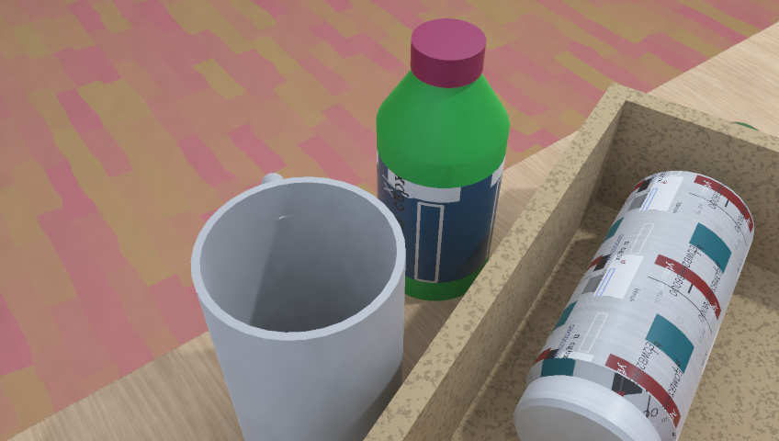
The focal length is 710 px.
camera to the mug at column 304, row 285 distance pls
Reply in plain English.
It's roughly 12.3in from the lens.
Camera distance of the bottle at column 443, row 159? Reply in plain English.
Roughly 11.5in.
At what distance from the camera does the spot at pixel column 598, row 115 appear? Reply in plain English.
13.6in or so.
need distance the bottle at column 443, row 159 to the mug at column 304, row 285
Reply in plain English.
The distance is about 3.2in.
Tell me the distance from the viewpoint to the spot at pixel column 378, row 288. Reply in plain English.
Estimated at 11.5in.
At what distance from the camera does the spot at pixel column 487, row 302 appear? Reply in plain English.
About 10.6in from the camera.
